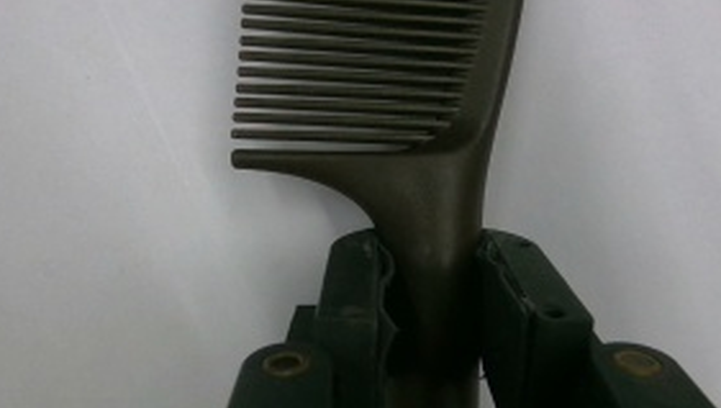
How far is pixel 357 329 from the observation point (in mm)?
69

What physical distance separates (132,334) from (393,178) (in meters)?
0.059

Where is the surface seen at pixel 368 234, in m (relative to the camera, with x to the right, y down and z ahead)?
(0.001, 0.005, 0.092)

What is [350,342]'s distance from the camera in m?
0.069

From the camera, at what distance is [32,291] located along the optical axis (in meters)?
0.104

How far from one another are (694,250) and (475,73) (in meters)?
0.069

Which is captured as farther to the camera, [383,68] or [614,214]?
[614,214]

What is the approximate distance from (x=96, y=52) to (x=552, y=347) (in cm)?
9.4

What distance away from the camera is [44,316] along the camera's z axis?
0.341 feet

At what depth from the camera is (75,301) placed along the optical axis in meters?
0.105

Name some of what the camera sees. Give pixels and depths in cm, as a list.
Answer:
- handle (437,283): 8.8 cm

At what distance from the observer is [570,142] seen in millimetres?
116

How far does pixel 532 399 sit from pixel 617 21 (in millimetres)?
85

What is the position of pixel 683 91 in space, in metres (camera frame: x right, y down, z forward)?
(0.070, -0.024, 0.119)

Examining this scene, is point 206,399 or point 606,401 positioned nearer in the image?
point 606,401

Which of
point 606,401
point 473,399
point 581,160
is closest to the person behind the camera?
point 606,401

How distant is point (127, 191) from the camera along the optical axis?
106mm

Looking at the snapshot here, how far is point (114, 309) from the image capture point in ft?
0.345
